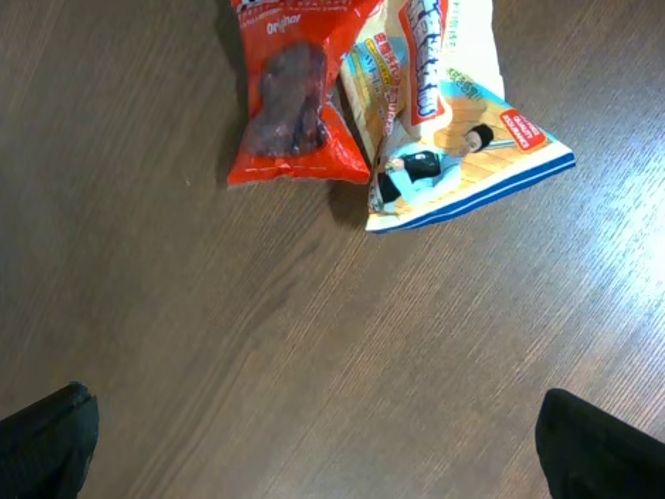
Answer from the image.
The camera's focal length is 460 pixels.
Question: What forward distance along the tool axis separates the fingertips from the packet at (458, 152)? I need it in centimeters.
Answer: roughly 21.6 centimeters

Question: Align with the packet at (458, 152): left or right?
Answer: right

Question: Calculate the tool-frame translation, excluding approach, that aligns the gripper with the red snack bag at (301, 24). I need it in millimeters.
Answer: left: 10 millimeters, up: 76 millimeters

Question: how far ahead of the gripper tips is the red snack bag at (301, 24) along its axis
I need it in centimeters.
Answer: roughly 24.8 centimeters

